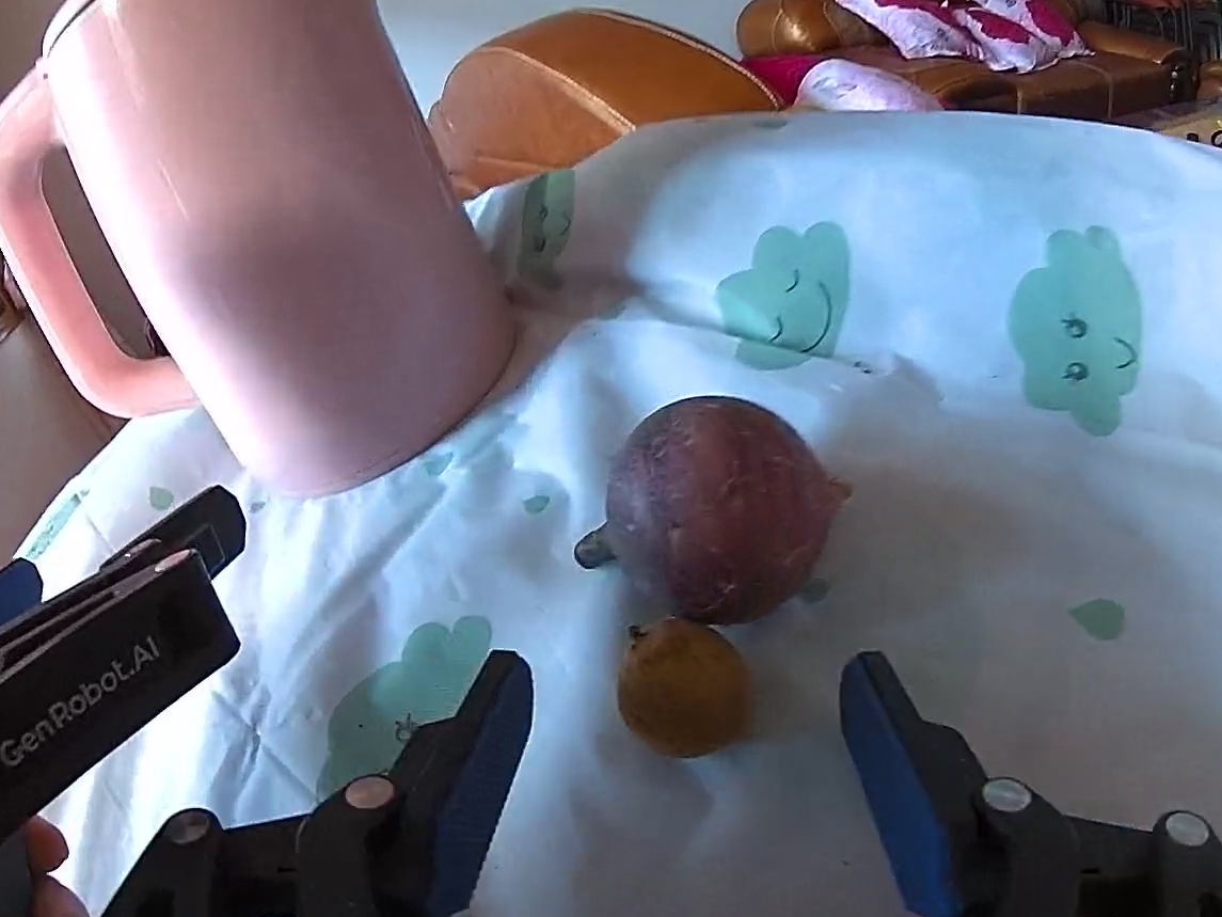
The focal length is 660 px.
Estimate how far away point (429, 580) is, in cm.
17.5
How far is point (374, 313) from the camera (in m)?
0.20
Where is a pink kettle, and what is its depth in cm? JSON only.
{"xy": [248, 188], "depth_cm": 15.0}
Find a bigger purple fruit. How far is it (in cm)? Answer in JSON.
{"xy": [715, 507], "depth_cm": 12.0}
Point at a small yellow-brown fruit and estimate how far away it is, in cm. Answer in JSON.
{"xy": [683, 688], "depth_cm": 11.7}
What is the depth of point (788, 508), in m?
0.12
